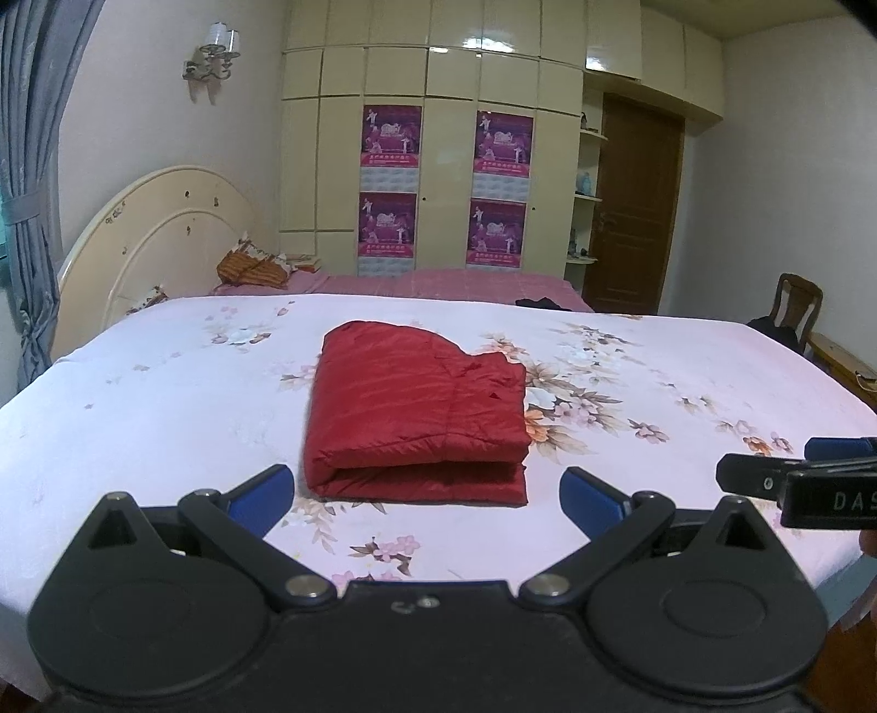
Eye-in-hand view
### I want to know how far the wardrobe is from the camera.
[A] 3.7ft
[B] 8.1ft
B

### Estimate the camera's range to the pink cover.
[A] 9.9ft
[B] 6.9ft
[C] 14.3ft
B

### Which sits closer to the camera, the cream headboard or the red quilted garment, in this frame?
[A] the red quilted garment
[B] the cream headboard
A

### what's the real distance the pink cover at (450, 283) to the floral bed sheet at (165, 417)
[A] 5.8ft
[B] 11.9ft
A

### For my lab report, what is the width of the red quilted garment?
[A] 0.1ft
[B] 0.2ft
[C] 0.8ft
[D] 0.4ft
C

